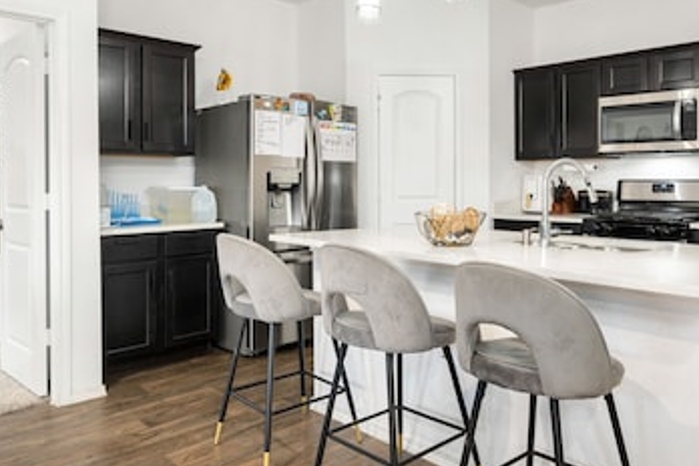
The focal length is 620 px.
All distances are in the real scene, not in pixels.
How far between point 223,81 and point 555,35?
9.43 ft

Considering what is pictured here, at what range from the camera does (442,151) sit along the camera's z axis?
503 centimetres

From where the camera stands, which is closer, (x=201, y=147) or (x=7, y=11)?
(x=7, y=11)

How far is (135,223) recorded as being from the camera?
440 cm

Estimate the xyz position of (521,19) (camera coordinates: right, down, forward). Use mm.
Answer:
(1546, -1930, 5232)

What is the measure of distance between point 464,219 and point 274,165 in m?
2.21

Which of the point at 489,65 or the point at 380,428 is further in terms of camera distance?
the point at 489,65

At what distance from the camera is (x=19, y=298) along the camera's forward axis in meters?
4.13

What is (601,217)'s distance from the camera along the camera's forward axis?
4.21 m

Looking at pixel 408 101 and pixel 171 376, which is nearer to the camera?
pixel 171 376

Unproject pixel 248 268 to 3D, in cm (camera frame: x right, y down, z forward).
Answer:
(-41, 14, 276)

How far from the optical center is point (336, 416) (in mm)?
3286

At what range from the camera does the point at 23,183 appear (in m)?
4.03

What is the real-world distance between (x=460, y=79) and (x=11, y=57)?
10.1ft

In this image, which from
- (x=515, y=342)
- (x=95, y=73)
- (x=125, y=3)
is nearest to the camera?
(x=515, y=342)

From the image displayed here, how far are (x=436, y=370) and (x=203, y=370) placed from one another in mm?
1983

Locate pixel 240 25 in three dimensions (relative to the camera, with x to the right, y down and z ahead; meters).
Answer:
(-0.89, -1.77, 5.32)

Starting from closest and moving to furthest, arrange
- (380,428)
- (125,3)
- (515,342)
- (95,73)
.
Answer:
(515,342) < (380,428) < (95,73) < (125,3)

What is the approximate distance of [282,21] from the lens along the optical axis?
18.2 feet

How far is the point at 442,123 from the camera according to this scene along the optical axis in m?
5.00

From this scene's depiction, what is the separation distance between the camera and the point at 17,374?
13.9 ft

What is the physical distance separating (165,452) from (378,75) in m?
3.16

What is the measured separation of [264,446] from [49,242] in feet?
5.87
